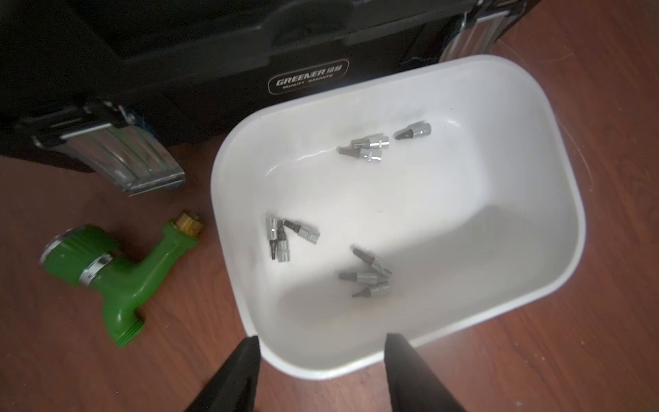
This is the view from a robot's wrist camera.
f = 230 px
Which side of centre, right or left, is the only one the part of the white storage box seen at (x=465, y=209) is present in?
right
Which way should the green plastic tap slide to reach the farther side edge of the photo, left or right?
right
